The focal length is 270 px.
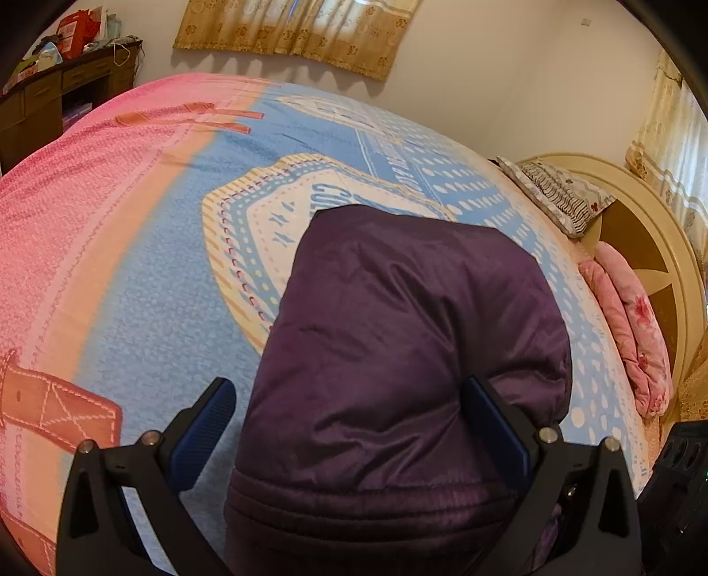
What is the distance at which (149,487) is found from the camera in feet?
0.129

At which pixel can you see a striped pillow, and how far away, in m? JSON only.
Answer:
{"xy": [558, 195], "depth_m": 0.941}

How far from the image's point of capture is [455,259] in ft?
0.369

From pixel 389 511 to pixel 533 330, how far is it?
0.103m

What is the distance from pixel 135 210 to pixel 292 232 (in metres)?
0.158

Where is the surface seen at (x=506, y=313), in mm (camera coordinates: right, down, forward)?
(74, 4, 109)

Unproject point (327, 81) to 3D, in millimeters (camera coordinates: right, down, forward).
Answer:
(-124, -1456, 1345)

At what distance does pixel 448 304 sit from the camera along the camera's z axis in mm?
103

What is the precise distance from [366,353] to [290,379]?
26 millimetres

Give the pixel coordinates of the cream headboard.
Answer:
[655,266]

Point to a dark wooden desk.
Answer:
(44, 107)

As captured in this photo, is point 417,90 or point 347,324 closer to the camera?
point 347,324

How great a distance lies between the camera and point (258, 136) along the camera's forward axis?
336mm

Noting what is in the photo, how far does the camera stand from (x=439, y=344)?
97mm

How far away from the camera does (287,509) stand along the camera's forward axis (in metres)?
0.063

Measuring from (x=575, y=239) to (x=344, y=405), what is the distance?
133.9 cm

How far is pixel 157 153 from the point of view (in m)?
0.235

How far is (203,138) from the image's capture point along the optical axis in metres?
0.287

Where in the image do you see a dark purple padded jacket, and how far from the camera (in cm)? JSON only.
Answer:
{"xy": [407, 346], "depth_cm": 9.2}

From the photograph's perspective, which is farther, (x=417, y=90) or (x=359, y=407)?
(x=417, y=90)

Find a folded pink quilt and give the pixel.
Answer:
[629, 339]

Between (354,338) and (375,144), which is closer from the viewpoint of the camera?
(354,338)
